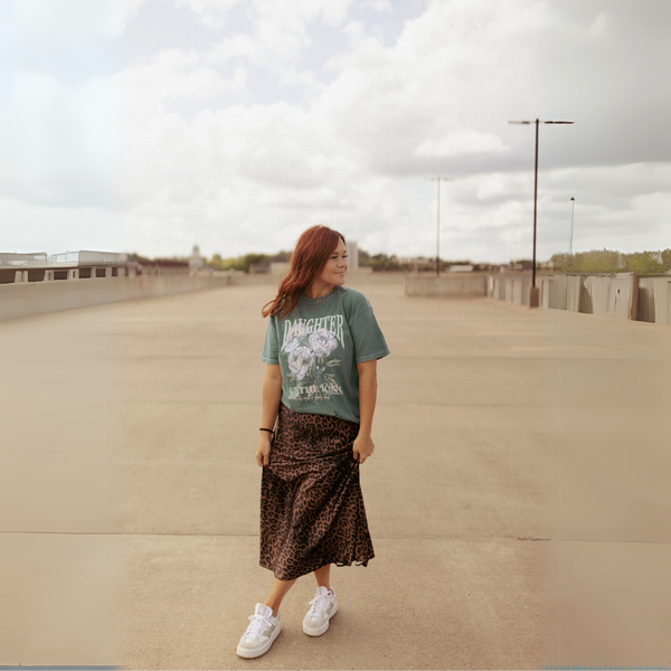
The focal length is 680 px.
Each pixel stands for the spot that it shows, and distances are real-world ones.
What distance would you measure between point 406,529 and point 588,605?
3.30 feet

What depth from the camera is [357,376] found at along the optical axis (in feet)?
8.23

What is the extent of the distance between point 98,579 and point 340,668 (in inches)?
46.4

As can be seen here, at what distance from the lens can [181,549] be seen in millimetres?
3311

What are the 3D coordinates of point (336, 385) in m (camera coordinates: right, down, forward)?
(0.00, 0.18, 2.44)

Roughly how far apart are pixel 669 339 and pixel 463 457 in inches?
80.4

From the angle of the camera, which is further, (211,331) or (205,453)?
(211,331)

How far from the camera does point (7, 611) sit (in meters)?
2.75

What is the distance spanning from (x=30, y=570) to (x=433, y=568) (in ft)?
5.96

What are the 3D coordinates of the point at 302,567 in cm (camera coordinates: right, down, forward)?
(-12, 86, 251)

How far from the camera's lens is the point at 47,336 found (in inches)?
462

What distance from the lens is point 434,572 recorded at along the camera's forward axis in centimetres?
304

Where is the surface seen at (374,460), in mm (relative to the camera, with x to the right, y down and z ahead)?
(281, 908, 4941)

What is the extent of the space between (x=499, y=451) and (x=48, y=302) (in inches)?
459

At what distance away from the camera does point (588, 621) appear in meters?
2.69

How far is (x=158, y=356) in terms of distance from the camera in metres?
11.2

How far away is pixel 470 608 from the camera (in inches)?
107

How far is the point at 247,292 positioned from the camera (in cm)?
4203

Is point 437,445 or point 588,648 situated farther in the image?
point 437,445

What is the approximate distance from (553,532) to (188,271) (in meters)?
44.9

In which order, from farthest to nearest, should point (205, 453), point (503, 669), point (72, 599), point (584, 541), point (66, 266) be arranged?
point (205, 453)
point (66, 266)
point (584, 541)
point (72, 599)
point (503, 669)

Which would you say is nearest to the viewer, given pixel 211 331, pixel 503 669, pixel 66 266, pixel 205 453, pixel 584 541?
pixel 503 669

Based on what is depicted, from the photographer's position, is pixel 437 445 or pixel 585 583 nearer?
pixel 585 583
